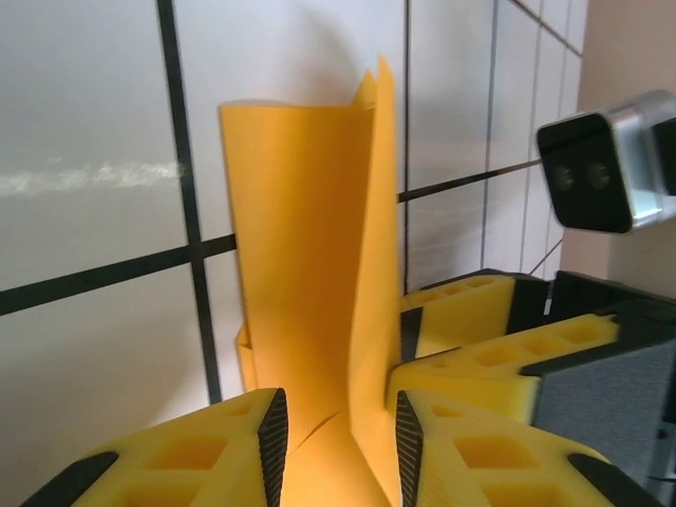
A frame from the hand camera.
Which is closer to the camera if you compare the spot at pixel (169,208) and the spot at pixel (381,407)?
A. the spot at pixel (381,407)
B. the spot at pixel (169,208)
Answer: B
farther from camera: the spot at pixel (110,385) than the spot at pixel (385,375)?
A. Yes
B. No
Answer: B
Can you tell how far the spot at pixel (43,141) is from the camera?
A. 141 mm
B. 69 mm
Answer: B
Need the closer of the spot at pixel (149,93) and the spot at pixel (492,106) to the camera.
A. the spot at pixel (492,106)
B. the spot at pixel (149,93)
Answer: B
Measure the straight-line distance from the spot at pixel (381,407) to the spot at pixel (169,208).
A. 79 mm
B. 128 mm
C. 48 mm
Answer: A
